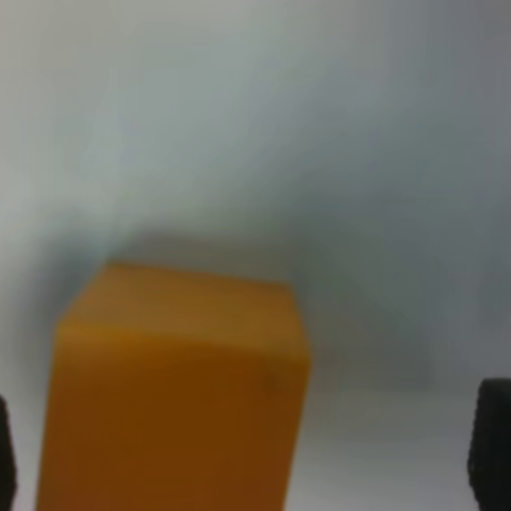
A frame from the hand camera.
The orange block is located 34 mm from the end effector's fingertips.
